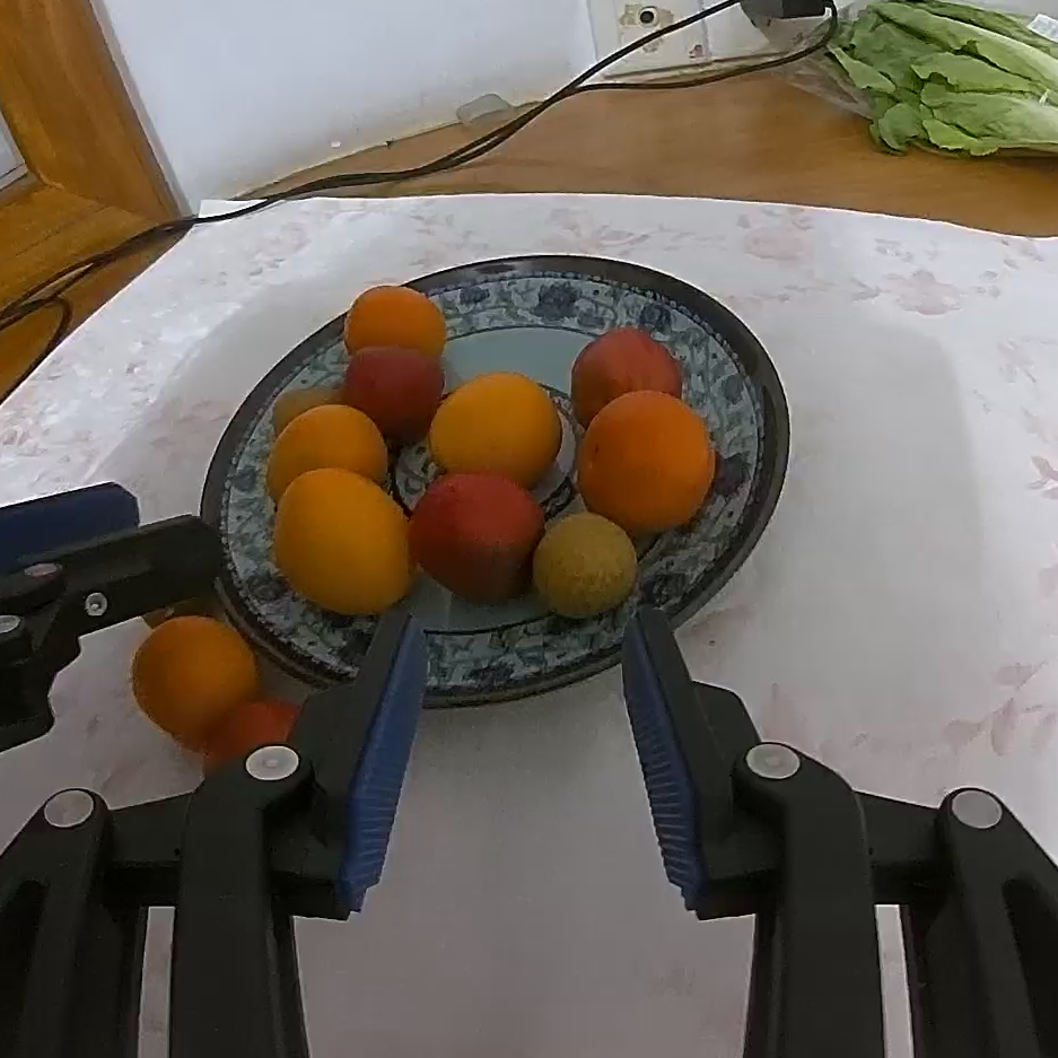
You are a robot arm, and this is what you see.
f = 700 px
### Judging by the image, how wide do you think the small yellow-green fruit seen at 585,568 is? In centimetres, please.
The small yellow-green fruit seen at 585,568 has a width of 2.4 centimetres.

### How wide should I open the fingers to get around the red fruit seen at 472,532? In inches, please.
The breadth of the red fruit seen at 472,532 is about 1.2 inches.

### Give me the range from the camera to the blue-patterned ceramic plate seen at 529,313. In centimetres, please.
The z-distance from the camera to the blue-patterned ceramic plate seen at 529,313 is 25.4 centimetres.

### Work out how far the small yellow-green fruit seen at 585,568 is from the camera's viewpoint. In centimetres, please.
The depth of the small yellow-green fruit seen at 585,568 is 15.3 centimetres.

